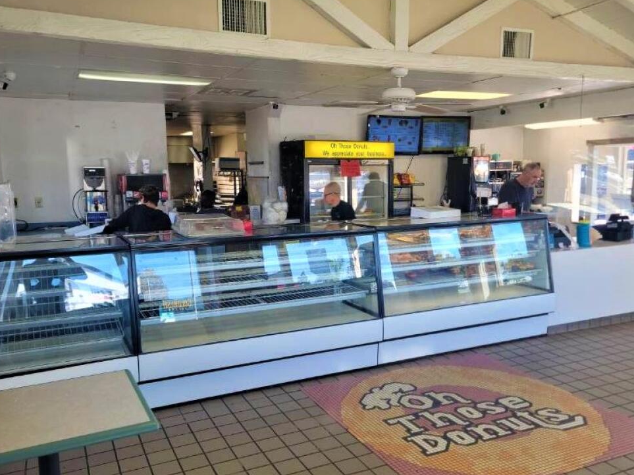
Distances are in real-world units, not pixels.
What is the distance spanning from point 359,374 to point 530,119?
553cm

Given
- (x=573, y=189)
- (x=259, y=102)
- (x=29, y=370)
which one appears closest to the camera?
(x=29, y=370)

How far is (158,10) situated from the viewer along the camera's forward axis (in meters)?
4.05

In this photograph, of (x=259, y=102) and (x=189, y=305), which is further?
(x=259, y=102)

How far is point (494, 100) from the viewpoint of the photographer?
784 cm

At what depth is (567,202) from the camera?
958cm

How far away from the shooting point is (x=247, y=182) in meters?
9.72

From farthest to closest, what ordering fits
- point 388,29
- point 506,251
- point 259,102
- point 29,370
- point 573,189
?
point 573,189 → point 259,102 → point 506,251 → point 388,29 → point 29,370

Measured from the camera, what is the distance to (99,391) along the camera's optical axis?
232 cm

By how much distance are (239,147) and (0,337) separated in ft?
29.6

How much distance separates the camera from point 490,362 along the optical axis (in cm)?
495

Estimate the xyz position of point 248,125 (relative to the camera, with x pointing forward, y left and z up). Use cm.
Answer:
(922, 115, 191)

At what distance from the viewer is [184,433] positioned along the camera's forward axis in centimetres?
380

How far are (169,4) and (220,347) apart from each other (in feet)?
8.53

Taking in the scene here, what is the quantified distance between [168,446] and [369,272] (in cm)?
217

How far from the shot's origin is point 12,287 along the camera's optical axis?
380 centimetres

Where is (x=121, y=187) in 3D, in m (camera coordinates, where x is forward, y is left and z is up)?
(7.25, 2.56, 0.66)

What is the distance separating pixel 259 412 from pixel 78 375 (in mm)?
1289

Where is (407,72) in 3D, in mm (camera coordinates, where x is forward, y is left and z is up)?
(4853, -820, 1504)

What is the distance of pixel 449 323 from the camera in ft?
16.6

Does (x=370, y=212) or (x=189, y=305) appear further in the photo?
(x=370, y=212)

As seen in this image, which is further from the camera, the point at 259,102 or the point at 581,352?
the point at 259,102

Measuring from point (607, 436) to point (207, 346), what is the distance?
2885 millimetres
